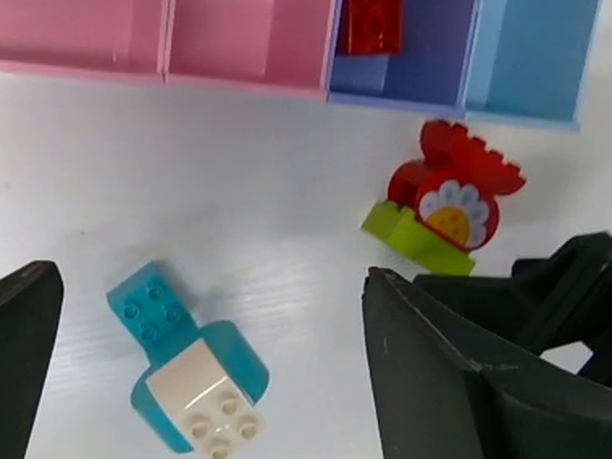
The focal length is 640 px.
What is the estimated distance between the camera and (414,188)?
374 mm

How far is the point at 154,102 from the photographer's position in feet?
1.066

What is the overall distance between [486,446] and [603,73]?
1.390 feet

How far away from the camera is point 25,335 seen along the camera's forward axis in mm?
121

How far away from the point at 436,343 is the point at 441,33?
26.1 centimetres

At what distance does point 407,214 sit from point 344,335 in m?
0.092

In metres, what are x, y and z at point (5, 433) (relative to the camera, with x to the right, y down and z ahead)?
(-0.055, 0.038, 0.112)

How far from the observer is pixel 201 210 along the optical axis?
35.1 centimetres

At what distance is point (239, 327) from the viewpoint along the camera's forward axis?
37.9cm

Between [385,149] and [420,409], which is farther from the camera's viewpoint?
[385,149]

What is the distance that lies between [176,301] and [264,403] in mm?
103

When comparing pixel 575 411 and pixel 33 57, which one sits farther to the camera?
pixel 33 57

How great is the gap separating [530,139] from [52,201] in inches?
11.94

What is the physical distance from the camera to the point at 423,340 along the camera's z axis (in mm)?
103

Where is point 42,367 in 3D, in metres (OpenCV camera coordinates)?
(-0.057, 0.030, 0.133)

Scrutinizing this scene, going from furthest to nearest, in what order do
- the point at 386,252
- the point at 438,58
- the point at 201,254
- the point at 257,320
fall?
the point at 386,252
the point at 257,320
the point at 201,254
the point at 438,58

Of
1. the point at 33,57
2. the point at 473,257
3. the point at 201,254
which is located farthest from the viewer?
the point at 473,257

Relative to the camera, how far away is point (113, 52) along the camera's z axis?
30.6 centimetres

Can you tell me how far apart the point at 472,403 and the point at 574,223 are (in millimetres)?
417

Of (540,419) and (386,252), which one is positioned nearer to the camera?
(540,419)

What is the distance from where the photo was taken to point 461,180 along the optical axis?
38.0 centimetres

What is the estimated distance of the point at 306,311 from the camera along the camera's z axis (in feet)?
1.298

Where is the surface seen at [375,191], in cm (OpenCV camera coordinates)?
(4.1, -2.3, 39.4)
